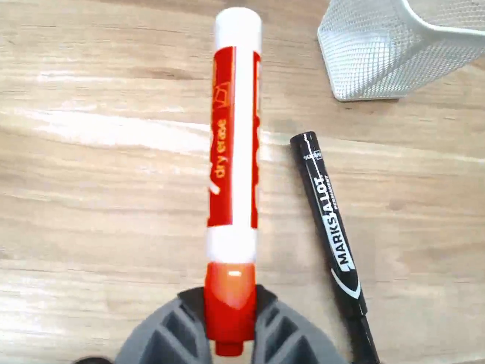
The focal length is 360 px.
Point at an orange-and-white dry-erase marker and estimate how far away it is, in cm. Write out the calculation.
Location: (233, 155)
Opposite edges: (228, 357), (236, 7)
Span in pixels = √((236 - 228)² + (357 - 7)²) = 350 px
Physical span ≈ 11.7 cm
Depth = focal length · physical span / span in pixels = 360 · 11.7 / 350 = 12.0 cm
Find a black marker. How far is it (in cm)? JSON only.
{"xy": [328, 222], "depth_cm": 23.7}
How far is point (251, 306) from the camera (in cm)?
10.5
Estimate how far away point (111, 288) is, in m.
0.219
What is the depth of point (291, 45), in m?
0.287
